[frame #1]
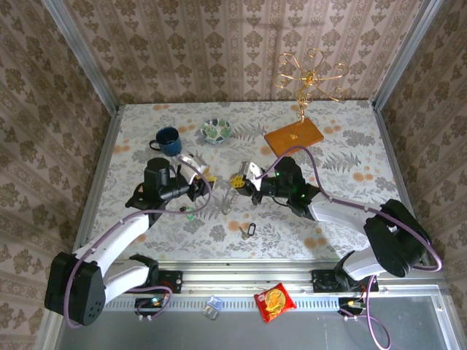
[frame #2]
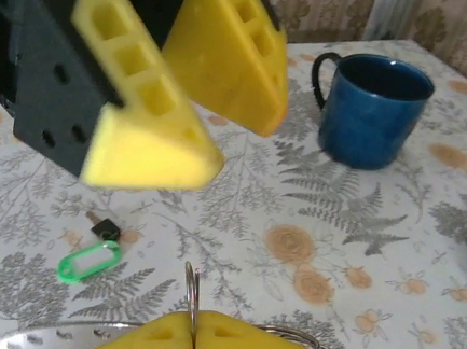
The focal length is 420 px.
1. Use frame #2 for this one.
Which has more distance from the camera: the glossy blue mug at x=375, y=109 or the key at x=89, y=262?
glossy blue mug
